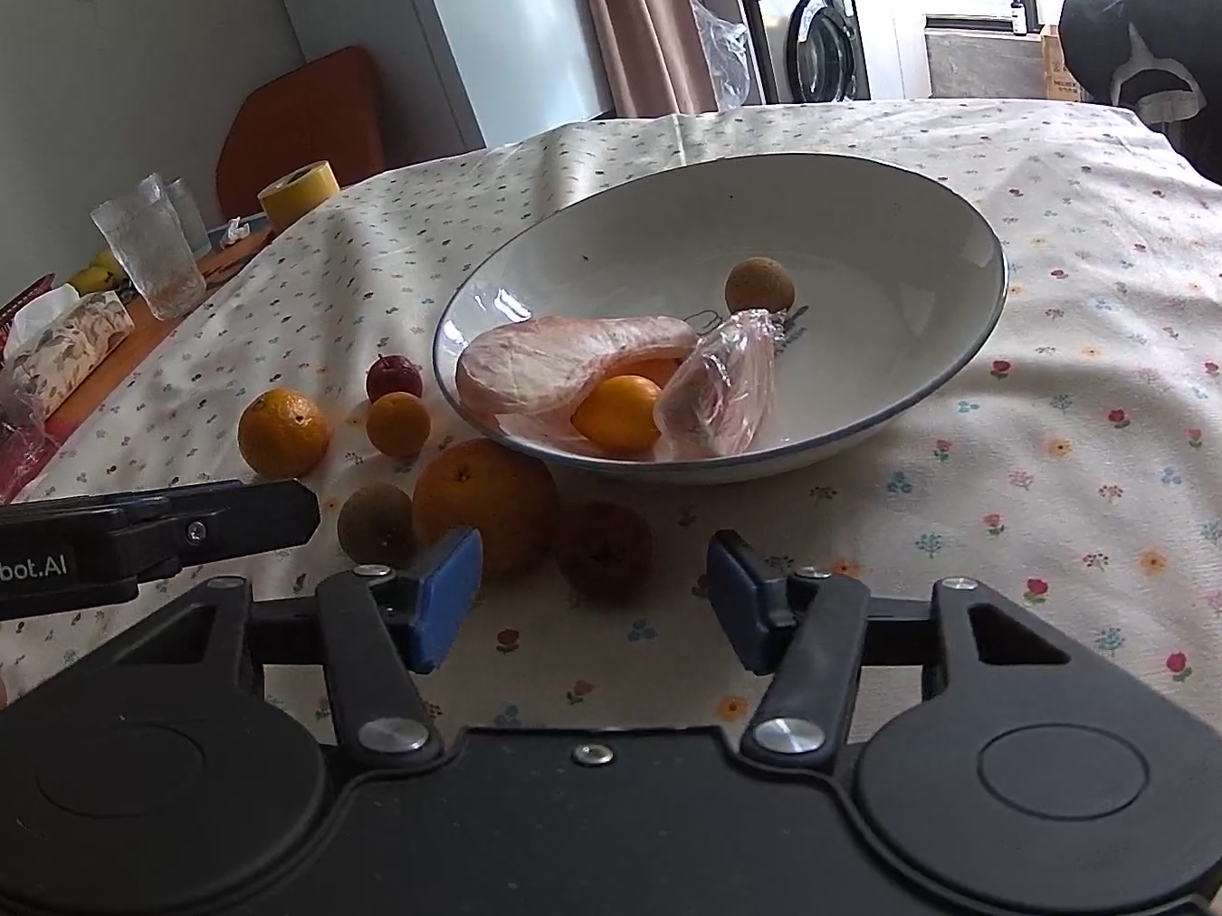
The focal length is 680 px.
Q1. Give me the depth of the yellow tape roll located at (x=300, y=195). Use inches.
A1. 23.2 in

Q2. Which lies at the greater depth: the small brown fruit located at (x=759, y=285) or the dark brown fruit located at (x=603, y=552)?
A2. The small brown fruit

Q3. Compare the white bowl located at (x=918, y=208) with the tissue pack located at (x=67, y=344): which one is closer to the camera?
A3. The white bowl

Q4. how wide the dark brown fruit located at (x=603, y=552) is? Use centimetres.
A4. 2.6 cm

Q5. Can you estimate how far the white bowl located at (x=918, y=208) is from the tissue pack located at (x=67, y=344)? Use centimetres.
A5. 64.1 cm

